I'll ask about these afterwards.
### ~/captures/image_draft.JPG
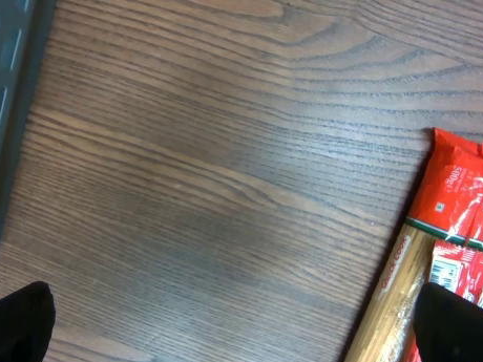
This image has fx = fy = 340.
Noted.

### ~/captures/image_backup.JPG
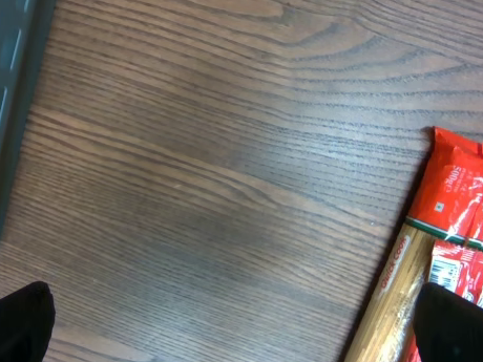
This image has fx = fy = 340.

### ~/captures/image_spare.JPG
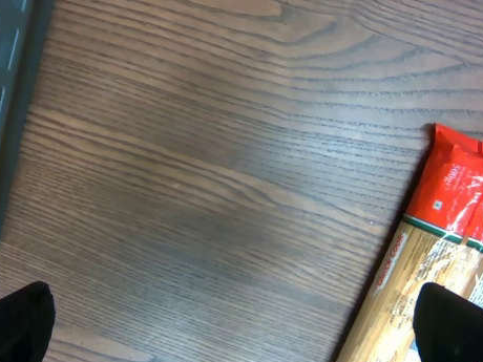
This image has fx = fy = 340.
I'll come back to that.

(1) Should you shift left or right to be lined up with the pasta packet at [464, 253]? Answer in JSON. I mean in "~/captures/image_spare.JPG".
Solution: {"answer": "right"}
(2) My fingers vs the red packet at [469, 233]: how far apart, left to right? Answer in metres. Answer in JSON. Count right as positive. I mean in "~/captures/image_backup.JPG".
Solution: {"right_m": 0.152}
